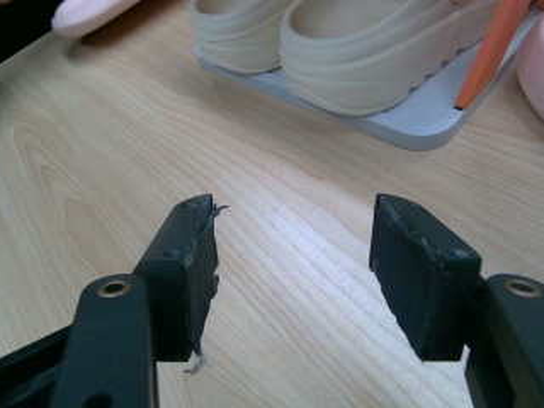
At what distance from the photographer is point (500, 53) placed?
21.4 centimetres

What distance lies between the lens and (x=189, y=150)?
0.278m

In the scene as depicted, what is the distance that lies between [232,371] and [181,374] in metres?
0.027

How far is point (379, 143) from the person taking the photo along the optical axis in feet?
0.771

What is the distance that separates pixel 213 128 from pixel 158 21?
21.7cm

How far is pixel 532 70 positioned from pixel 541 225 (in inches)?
3.49

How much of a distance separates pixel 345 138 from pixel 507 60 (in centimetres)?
11.0

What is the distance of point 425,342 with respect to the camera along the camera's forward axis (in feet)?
0.255

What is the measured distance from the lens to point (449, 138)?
220 millimetres

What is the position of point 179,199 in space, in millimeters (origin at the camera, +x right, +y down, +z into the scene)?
(-63, -3, 251)

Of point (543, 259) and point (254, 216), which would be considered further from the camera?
point (254, 216)

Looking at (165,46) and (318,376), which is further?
(165,46)

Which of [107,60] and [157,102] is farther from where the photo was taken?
[107,60]

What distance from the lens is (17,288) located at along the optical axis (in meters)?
0.244

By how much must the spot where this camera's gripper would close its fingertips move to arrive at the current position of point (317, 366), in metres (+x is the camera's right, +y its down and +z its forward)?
(0.014, 0.068, 0.057)

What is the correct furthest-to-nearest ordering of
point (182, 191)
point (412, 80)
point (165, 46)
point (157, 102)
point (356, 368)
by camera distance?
point (165, 46) → point (157, 102) → point (182, 191) → point (412, 80) → point (356, 368)

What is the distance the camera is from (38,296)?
23.5 cm

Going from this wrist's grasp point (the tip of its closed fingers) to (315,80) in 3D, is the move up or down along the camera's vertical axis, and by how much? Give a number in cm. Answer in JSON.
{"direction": "up", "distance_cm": 7.9}

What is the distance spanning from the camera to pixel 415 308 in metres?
0.081

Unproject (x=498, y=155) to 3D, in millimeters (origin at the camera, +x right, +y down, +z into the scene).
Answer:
(127, -27, 209)

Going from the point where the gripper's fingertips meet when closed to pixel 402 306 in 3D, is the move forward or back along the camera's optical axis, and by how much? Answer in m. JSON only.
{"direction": "back", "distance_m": 0.024}

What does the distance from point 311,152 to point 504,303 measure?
0.621ft

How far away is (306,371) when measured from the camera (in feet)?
0.556

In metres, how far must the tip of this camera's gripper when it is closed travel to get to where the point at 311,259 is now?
0.093

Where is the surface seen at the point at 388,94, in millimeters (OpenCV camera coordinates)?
(70, -66, 223)

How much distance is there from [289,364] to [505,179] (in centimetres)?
14.9

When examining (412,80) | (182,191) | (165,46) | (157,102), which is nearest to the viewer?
(412,80)
